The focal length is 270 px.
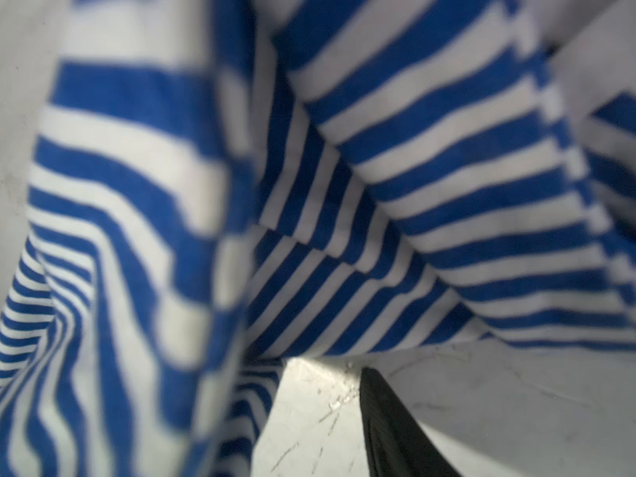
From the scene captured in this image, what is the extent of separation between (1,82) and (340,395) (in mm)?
249

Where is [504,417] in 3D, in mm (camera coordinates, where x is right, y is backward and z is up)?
(57, -90, -52)

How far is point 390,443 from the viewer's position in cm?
7.0

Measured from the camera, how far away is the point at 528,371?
0.087 metres

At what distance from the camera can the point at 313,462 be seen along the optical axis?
0.114 metres

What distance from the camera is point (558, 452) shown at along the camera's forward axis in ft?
0.288

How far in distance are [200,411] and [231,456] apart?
0.014m

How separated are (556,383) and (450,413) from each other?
0.031 metres

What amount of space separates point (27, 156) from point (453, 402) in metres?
0.244

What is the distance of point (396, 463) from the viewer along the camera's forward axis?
67mm

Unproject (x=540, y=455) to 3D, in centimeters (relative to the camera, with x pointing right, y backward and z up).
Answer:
(6.6, -8.9, -6.1)

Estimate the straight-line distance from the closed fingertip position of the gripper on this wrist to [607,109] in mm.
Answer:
109

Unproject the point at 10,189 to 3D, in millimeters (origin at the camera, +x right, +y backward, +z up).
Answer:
(-198, -153, 30)

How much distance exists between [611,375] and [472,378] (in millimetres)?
33

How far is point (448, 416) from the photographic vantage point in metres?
0.095

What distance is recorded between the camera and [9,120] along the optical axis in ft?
0.473

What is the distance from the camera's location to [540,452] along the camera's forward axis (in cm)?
8.9

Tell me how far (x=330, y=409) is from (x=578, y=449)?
74 millimetres

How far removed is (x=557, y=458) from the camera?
0.289 feet
